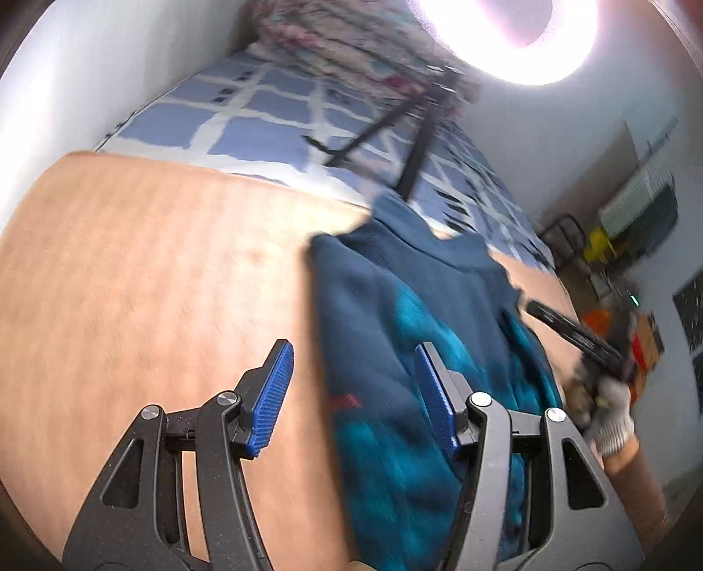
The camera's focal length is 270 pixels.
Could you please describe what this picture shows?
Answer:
A dark gripper with blue pads is held over a dark blue and teal garment on a light wooden surface, with a patterned bed, a tripod and a glowing ring light behind it, and a gloved hand holding a dark device at the right.
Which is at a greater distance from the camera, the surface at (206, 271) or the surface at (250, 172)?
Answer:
the surface at (250, 172)
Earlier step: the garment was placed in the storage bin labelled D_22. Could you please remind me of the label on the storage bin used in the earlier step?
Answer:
D_22
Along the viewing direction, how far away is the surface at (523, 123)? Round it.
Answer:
around 46 in
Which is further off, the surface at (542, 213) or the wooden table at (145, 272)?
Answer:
the surface at (542, 213)
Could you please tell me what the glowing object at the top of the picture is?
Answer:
A ring light
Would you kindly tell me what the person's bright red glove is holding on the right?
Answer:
The glove is actually whitish-grey rather than red, and it is holding a dark device.
